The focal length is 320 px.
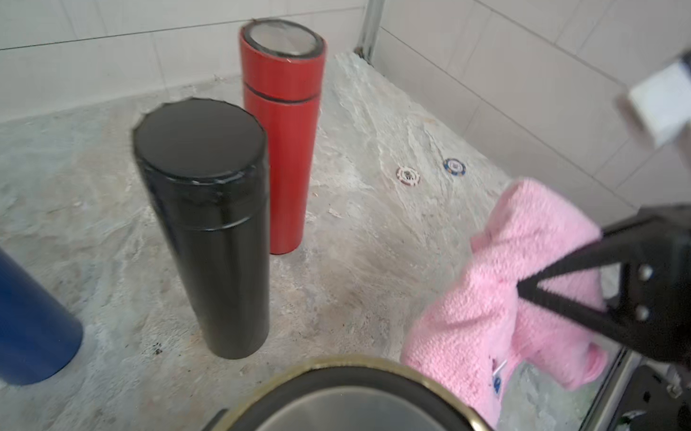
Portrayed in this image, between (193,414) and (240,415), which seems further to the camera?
(193,414)

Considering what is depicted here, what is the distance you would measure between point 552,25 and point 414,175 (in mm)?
296

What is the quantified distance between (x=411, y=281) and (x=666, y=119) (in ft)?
0.916

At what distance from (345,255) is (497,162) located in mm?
418

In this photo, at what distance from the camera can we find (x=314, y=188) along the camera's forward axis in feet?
1.508

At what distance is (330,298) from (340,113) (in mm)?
347

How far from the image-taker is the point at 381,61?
77.2 cm

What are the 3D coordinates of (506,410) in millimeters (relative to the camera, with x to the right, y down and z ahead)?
(166, 188, 313)

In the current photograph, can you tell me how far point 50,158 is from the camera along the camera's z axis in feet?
1.343

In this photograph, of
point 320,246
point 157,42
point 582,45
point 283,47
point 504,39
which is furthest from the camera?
point 504,39

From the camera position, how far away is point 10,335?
0.217 meters

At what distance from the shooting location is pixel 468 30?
601mm

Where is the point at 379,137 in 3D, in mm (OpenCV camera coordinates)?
(58, -125, 563)

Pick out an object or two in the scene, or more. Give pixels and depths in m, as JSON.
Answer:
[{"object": "fluffy pink cloth", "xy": [505, 294], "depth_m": 0.192}]

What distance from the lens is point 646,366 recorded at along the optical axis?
14.27 inches

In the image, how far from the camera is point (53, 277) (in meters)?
0.319

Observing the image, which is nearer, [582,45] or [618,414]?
[618,414]

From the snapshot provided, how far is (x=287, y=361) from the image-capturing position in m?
0.307
